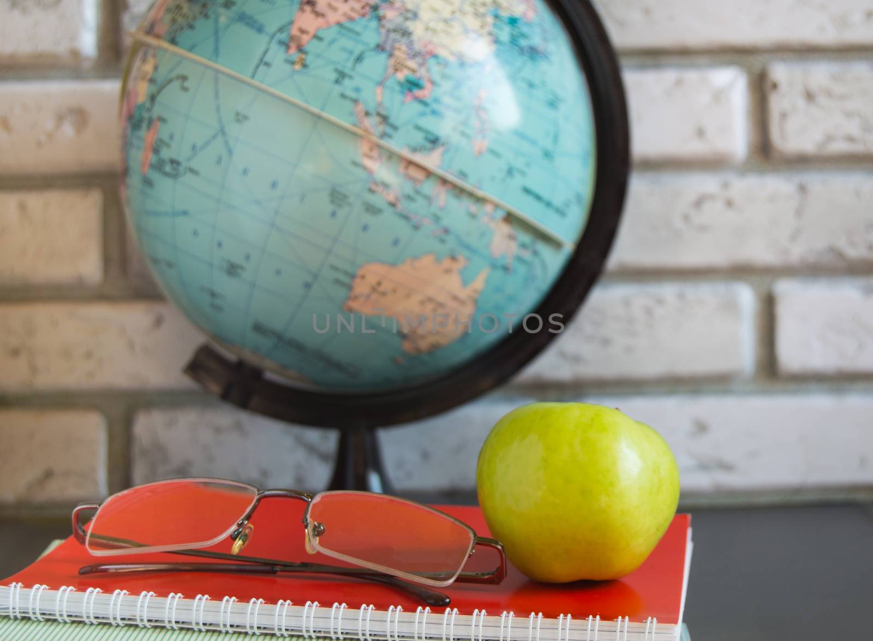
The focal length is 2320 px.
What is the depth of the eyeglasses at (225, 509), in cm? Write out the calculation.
Edges: (72, 517), (505, 558)
True span ~ 14.3 cm
Span in the image = sqrt((505 - 72)**2 + (558 - 517)**2) = 435 px
Depth = focal length * true span / span in the image = 2320 * 14.3 / 435 = 76.3 cm
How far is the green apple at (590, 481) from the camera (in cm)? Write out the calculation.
Edges: (476, 491), (680, 491)
True span ~ 6.5 cm
Span in the image = 680 - 476 = 204 px
Depth = focal length * true span / span in the image = 2320 * 6.5 / 204 = 73.9 cm
